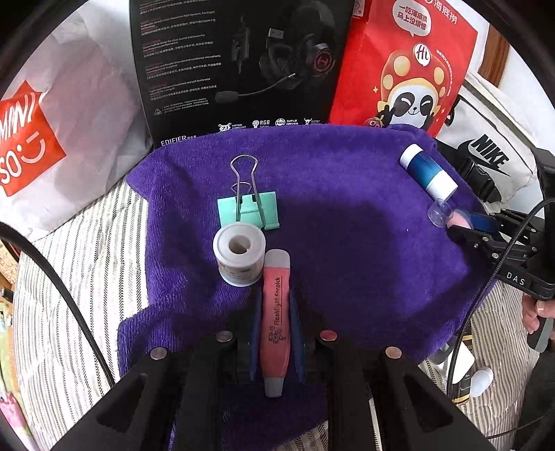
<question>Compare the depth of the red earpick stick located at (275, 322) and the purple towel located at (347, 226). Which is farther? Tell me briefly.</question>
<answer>The purple towel is deeper.</answer>
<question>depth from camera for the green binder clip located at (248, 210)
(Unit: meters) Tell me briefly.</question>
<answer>About 0.143 m.</answer>
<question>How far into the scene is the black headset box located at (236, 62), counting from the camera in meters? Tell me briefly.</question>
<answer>I'd estimate 0.141 m.</answer>
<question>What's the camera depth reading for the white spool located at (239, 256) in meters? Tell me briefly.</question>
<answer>The depth is 0.109 m.</answer>
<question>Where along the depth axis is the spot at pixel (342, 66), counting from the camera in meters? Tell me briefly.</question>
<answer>Approximately 0.164 m.</answer>
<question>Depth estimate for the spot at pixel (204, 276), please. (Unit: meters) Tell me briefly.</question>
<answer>Somewhere near 0.125 m.</answer>
